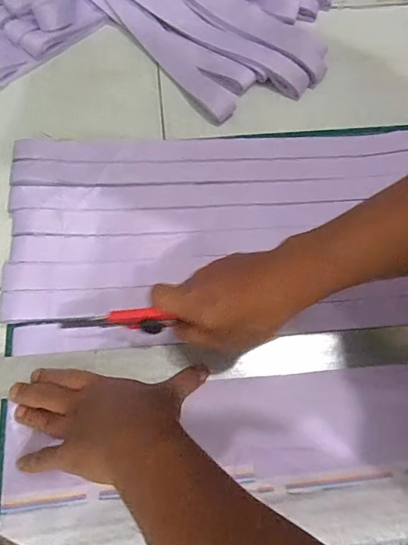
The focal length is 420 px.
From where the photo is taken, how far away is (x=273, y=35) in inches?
21.22

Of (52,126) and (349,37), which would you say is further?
(349,37)

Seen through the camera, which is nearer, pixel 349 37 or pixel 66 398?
pixel 66 398

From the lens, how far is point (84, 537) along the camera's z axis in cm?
37.2

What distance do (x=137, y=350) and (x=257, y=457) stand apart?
0.15m

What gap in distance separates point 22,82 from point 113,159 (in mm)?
169

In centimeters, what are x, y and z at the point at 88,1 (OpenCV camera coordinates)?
(-16.0, -37.5, 54.1)

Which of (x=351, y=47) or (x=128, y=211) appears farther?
(x=351, y=47)

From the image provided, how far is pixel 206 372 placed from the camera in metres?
0.42

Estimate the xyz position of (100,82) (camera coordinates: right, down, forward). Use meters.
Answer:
(-0.140, -0.258, 0.539)

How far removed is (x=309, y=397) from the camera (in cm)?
42.2

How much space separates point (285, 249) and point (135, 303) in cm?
18.2

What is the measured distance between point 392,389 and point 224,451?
0.17 metres

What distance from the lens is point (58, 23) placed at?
531 millimetres

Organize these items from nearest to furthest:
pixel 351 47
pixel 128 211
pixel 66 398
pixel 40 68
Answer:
pixel 66 398, pixel 128 211, pixel 40 68, pixel 351 47

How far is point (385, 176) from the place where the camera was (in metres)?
0.50

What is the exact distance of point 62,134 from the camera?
1.692ft

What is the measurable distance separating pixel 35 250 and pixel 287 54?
40.1cm

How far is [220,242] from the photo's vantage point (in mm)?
464

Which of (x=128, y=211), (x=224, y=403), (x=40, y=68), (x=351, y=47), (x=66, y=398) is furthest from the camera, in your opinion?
(x=351, y=47)

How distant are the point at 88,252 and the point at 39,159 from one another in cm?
13.0

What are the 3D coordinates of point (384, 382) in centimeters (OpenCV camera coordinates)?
(17.7, 10.5, 43.0)

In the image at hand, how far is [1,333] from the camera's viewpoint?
1.410 ft
